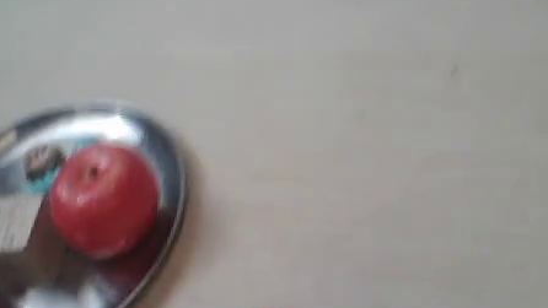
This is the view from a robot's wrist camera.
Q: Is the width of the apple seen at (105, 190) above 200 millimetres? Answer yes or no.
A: no
